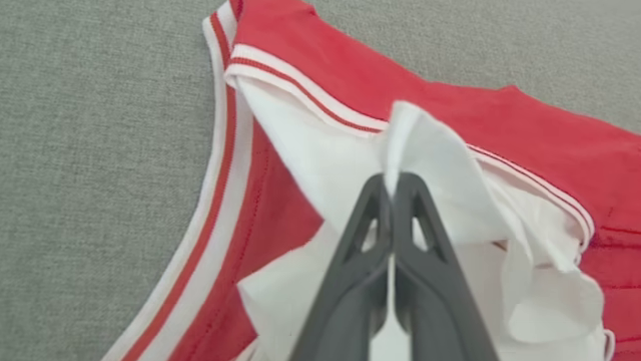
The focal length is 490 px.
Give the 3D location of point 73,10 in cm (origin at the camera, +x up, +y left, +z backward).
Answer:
(6.7, 9.6, -19.7)

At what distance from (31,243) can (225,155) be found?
63 millimetres

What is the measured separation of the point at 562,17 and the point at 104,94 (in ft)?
0.95

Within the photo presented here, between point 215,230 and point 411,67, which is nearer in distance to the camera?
point 215,230

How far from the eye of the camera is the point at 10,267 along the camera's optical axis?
0.499ft

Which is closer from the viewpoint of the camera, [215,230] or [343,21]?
[215,230]

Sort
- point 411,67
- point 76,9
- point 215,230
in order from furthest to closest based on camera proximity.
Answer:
point 411,67 → point 76,9 → point 215,230

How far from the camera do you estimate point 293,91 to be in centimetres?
16.9

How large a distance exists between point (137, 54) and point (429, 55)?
0.443ft

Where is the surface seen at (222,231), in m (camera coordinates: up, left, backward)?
(-0.016, 0.031, -0.167)

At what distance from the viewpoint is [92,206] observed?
165mm

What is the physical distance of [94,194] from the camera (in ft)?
0.55

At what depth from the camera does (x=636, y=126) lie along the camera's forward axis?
0.888 ft

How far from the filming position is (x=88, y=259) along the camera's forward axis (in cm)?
15.8

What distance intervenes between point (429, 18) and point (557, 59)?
0.09 metres

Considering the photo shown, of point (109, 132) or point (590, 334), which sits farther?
point (109, 132)

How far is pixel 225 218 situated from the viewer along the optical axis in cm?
16.9

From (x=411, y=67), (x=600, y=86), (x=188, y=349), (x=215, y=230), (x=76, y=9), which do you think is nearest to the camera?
(x=188, y=349)

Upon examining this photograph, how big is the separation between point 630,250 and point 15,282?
0.24 m

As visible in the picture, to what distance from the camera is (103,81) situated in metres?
0.18

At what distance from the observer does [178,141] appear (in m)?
0.18

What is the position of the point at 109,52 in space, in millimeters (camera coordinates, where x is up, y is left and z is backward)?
(49, 80, -192)

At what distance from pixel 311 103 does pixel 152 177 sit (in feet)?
0.19
